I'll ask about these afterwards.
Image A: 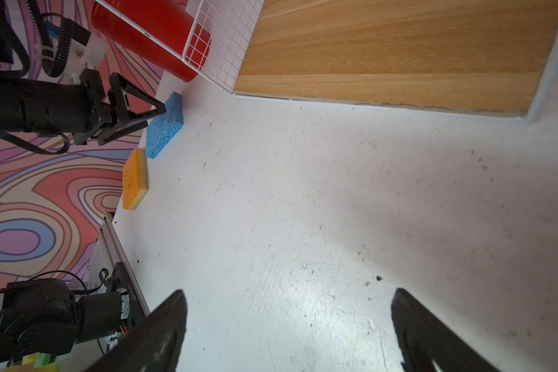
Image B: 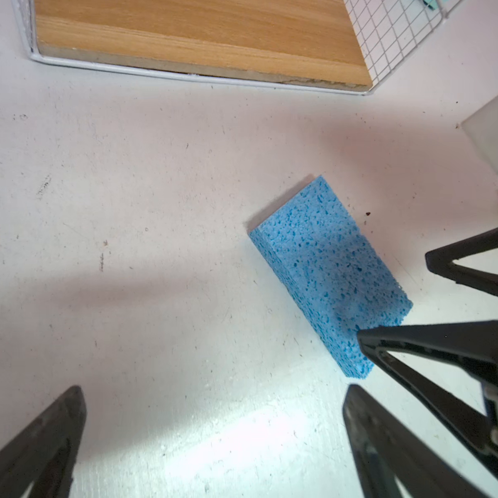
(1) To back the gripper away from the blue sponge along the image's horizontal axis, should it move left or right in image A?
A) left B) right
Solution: B)
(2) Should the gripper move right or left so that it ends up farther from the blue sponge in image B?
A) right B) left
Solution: B)
